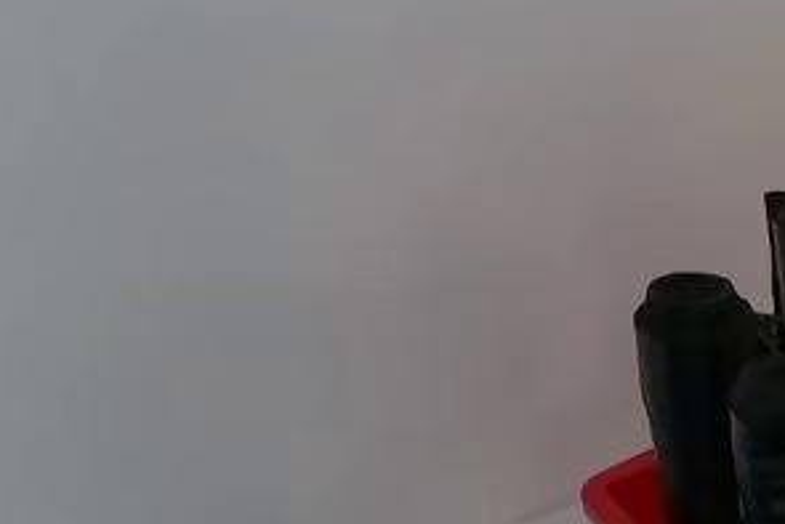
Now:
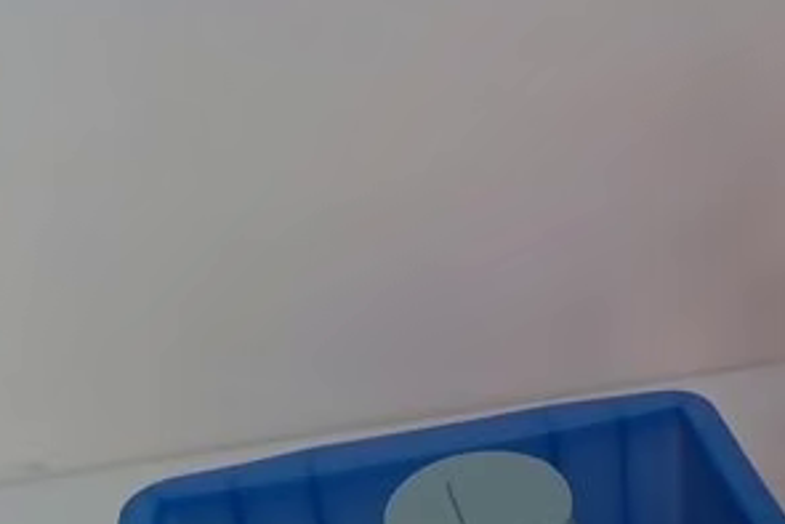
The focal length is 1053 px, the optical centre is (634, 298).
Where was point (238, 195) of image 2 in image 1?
[23, 458]
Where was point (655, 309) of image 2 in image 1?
[453, 477]
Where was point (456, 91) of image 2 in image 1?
[218, 325]
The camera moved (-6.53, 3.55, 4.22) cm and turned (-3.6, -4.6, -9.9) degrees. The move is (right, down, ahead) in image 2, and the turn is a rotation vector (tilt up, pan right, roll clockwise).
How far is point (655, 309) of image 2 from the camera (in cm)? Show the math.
In image 1: (453, 477)
Lens distortion: small
Without the rotation = (453, 477) rotated by (3.6, 4.6, 9.9) degrees = (518, 382)
Parallax in x = 518 - 655 = -137 px
Pixels from centre = 518 - 634 = -116 px
Depth = (focal length · move right - pixels from centre · move ahead) / parallax = (1053 · (-6.53) - (-116) · 4.22) / (-137) = (-6876.09 - (-489.52)) / (-137) = -6386.57 / (-137) = 46.6 cm
